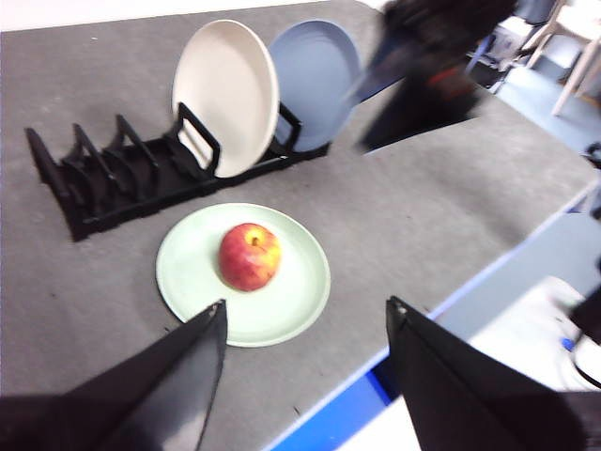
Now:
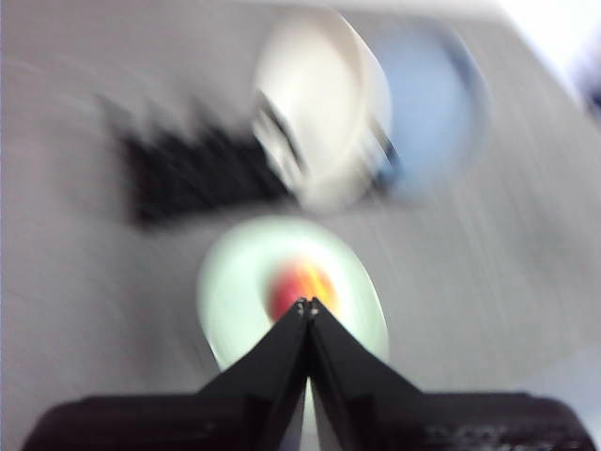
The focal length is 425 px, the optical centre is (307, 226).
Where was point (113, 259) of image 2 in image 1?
[57, 268]
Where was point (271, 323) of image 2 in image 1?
[226, 284]
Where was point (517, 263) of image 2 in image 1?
[423, 186]
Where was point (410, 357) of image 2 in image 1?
[355, 281]
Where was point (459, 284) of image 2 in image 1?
[380, 214]
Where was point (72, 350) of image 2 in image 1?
[42, 355]
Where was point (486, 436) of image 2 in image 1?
on the gripper
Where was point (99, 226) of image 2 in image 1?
[33, 243]
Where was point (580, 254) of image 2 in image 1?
[472, 168]
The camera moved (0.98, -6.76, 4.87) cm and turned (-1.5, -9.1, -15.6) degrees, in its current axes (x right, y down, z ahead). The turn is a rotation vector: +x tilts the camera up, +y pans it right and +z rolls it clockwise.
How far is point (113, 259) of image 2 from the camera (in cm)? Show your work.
Match in image 1: (57, 268)
Lens distortion: small
With the camera's turn undone = (57, 268) rotated by (1.5, 9.1, 15.6) degrees = (140, 199)
Disparity in y = 199 − 259 = -60 px
Pixels from centre = 199 − 226 = -27 px
Depth = (focal length × move down − pixels from centre × move ahead) ÷ disparity = (425 × (-6.76) − (-27) × 4.87) ÷ (-60) = (-2873 − (-131.49)) ÷ (-60) = -2741.51 ÷ (-60) = 45.7 cm
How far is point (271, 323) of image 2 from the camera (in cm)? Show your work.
Match in image 1: (226, 284)
Lens distortion: small
With the camera's turn undone = (226, 284) rotated by (1.5, 9.1, 15.6) degrees = (283, 257)
Disparity in y = 257 − 323 = -66 px
Pixels from centre = 257 − 226 = 31 px
Depth = (focal length × move down − pixels from centre × move ahead) ÷ disparity = (425 × (-6.76) − 31 × 4.87) ÷ (-66) = (-2873 − 150.97) ÷ (-66) = -3023.97 ÷ (-66) = 45.8 cm
